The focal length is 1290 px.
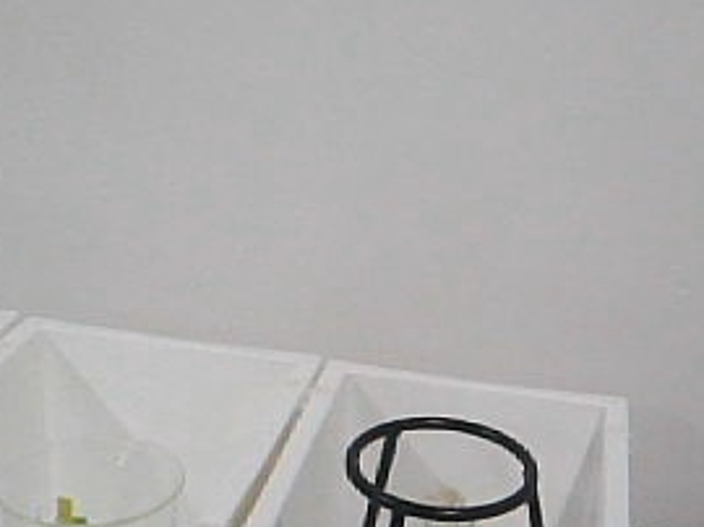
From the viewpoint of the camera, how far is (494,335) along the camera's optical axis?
0.707m

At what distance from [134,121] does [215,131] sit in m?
0.044

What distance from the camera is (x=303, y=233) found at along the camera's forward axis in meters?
0.710

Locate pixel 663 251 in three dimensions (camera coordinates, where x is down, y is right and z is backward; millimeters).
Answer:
(-6, 165, -672)

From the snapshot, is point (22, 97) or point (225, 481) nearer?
point (225, 481)

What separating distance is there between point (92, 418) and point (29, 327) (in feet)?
0.185

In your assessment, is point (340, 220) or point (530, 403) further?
point (340, 220)

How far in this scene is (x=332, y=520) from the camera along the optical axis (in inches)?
24.72

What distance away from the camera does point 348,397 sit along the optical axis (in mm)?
644

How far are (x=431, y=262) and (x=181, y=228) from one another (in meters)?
0.138

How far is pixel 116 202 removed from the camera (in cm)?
72.6

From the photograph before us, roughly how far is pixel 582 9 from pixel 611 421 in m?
0.208

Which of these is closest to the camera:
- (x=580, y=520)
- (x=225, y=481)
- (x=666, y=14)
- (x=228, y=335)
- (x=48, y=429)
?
(x=225, y=481)

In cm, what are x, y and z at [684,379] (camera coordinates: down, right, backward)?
(6.5, 18.3, -69.3)

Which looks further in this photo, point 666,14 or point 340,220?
point 340,220

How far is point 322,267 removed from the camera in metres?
0.715

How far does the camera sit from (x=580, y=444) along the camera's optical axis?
640 millimetres

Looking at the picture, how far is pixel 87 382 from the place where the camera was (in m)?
0.685

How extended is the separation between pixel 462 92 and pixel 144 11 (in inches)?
6.65

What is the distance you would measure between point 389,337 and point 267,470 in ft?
0.568

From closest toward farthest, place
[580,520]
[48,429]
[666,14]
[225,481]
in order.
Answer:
[225,481] → [580,520] → [666,14] → [48,429]

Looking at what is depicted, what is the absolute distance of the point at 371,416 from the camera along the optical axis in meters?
0.649

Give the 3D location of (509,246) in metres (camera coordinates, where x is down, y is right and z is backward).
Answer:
(-0.009, 0.084, -0.688)
